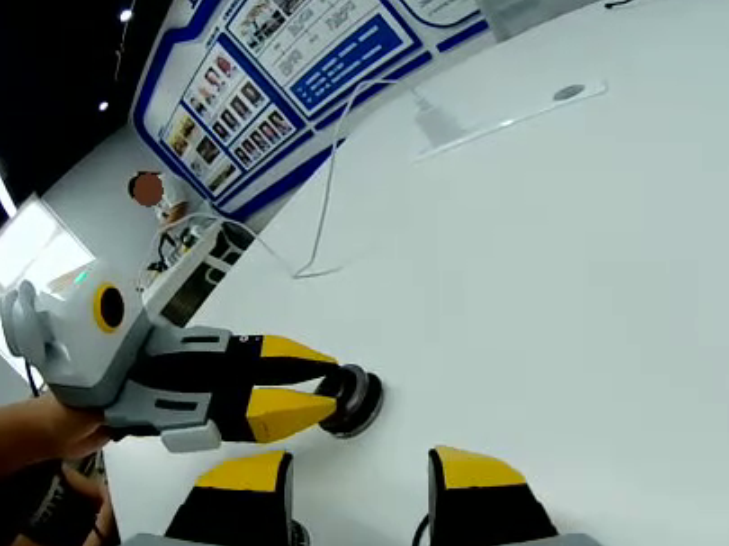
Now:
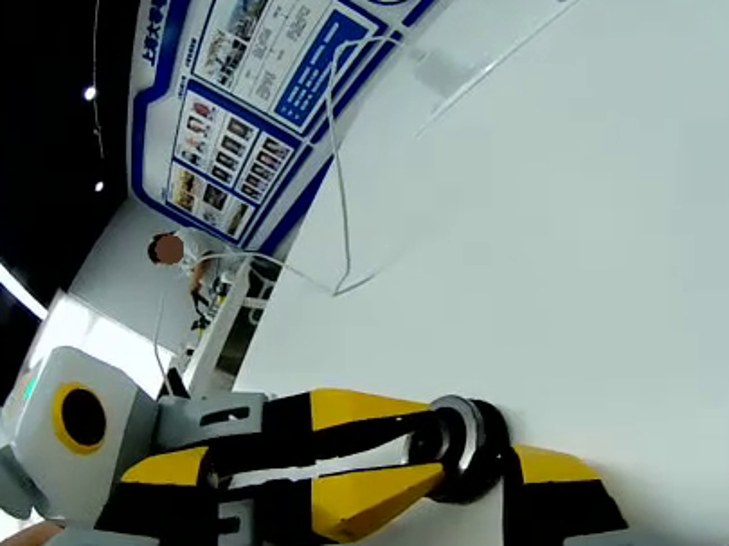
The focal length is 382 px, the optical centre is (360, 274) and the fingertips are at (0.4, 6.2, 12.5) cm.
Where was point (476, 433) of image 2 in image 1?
[362, 390]
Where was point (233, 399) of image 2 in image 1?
[206, 330]
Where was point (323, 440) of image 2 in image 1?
[265, 367]
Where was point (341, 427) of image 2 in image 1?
[278, 358]
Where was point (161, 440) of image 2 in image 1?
[148, 348]
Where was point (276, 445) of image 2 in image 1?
[232, 362]
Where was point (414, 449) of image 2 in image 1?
[321, 387]
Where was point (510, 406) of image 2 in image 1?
[390, 383]
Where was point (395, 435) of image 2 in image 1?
[312, 376]
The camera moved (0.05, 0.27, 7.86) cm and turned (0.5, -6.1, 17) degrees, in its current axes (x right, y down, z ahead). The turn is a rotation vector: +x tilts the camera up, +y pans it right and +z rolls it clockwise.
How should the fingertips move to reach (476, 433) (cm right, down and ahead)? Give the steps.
In image 1: (362, 390)
Lens distortion: too large to triangulate
Estimated depth ≈ 11.9 cm
Right of the camera ≈ 4.0 cm
Down from the camera ≈ 5.5 cm
Offset = (right, down, depth) - fingertips = (4.0, 5.5, 11.9) - (0.4, 6.2, 12.5) = (3.6, -0.7, -0.6) cm
Would closing now pinch that exact spot? maybe
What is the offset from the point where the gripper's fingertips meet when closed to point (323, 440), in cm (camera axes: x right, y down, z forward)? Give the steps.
In image 1: (265, 367)
Lens distortion: small
Without the rotation = (265, 367) rotated by (-0.5, 6.1, -17) degrees = (338, 386)
Disparity in y = 386 - 440 = -54 px
Pixels from centre = 386 - 274 = 112 px
Depth = (focal length × move down - pixels from centre × move ahead) / disparity = (382 × 0.27 - 112 × 7.86) / (-54) = (103.14 - 880.32) / (-54) = -777.18 / (-54) = 14.4 cm
Right of the camera ≈ -1.5 cm
Down from the camera ≈ 6.7 cm
Offset = (right, down, depth) - fingertips = (-1.5, 6.7, 14.4) - (0.4, 6.2, 12.5) = (-1.9, 0.5, 1.9) cm
Would closing now pinch that exact spot? no
